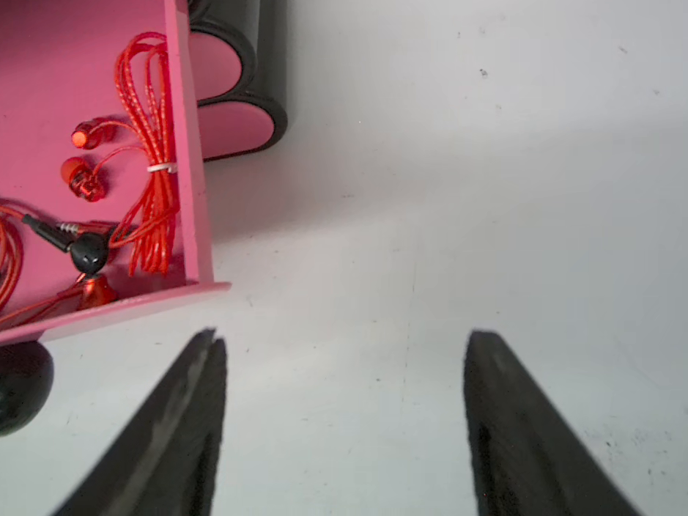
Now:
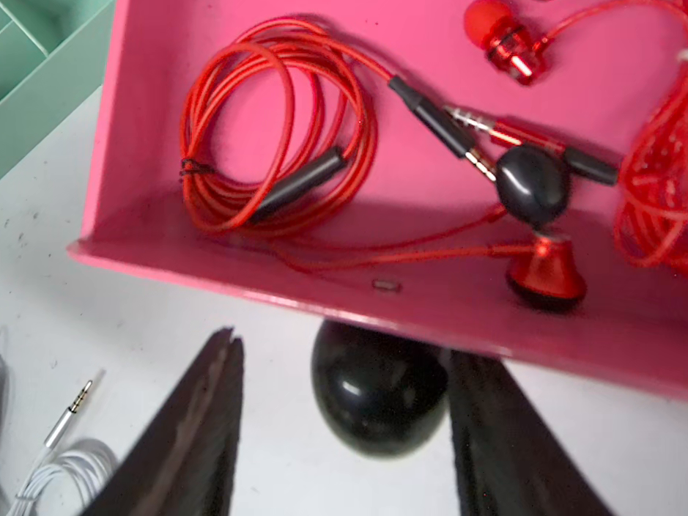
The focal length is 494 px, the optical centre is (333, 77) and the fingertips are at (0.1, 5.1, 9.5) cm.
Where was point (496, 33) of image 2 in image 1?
[74, 174]
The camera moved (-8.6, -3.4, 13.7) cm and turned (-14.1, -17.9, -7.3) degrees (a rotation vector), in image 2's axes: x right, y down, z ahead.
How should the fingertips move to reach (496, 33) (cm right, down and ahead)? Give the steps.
Match in image 1: (74, 174)
Lens distortion: small
Corrected for the turn = (74, 174) rotated by (14.1, 17.9, 7.3) degrees = (248, 26)
Disparity in x = 248 − 496 = -248 px
Pixels from centre = 248 − 333 = -85 px
Depth = (focal length × move right − pixels from centre × move ahead) ÷ disparity = (494 × (-8.6) − (-85) × 13.7) ÷ (-248) = (-4248.4 − (-1164.5)) ÷ (-248) = -3083.9 ÷ (-248) = 12.4 cm
Right of the camera = (x − centre x) × depth ÷ focal length = (496 − 333) × 12.4 ÷ 494 = 4.1 cm
Down from the camera = (y − centre y) × depth ÷ focal length = (33 − 77) × 12.4 ÷ 494 = -1.1 cm
From the fingertips = (right, down, depth) − fingertips = (4.1, -1.1, 12.4) − (0.1, 5.1, 9.5) = (4.0, -6.2, 2.9) cm
Between the fingers? no
